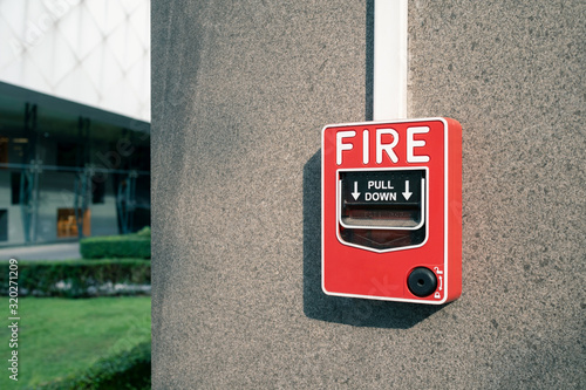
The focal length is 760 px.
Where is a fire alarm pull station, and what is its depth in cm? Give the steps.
Position in the image: (392, 210)
Edge pixels: (392, 123), (394, 299)
Apparent size = √((394 - 392)² + (299 - 123)²) = 176 px
Real size ≈ 12.5 cm
Distance from the camera = focal length · real size / apparent size = 760 · 12.5 / 176 = 54.0 cm
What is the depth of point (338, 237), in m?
0.562
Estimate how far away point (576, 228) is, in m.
0.516
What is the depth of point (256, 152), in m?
0.642
